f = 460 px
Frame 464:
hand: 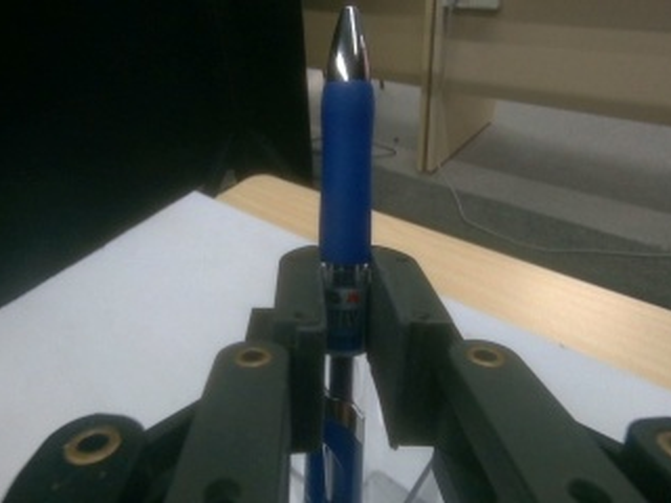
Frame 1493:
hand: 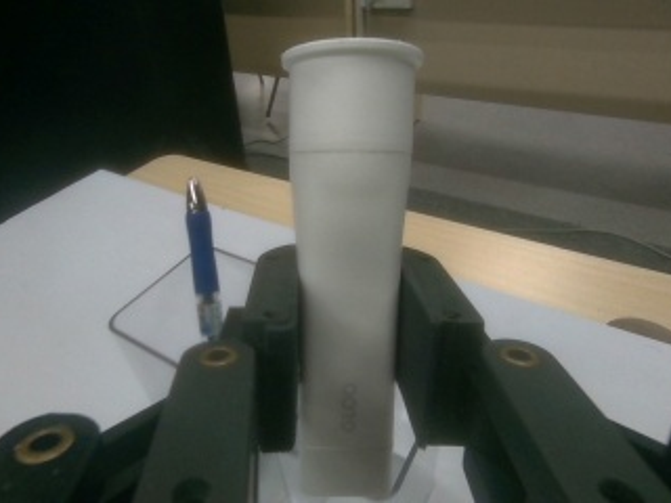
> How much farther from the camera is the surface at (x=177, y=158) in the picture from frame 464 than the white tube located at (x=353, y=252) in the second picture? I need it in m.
1.00
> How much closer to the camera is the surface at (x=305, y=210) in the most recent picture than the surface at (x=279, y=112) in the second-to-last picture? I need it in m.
1.21
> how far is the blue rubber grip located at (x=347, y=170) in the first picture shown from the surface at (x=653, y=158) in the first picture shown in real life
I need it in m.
2.17
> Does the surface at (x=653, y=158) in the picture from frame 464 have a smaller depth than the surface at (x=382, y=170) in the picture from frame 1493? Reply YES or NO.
NO
